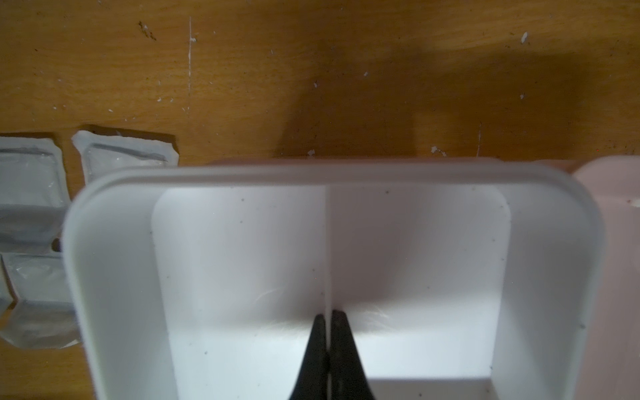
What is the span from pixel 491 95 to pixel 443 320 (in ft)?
0.657

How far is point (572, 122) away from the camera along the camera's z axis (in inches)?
8.09

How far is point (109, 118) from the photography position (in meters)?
0.215

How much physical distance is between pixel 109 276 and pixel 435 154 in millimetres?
235

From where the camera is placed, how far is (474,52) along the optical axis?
0.645 ft

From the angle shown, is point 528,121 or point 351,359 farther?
point 528,121

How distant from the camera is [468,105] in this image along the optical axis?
0.205m

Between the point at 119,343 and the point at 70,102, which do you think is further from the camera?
the point at 70,102

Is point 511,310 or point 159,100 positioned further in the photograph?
point 159,100

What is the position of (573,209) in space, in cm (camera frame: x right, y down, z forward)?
(7.4, 0.3, 6.7)

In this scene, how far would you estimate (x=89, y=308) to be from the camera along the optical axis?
0.217ft

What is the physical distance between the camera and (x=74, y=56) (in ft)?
0.673

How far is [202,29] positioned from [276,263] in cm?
21.5

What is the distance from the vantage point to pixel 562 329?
0.239 ft

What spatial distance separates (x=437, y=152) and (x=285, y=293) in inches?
7.47

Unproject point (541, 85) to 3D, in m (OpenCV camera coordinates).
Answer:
(0.196, -0.094, 0.200)

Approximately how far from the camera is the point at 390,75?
0.202 meters

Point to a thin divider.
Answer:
(328,242)

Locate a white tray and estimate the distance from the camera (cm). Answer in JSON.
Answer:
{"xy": [114, 263], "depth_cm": 7.3}
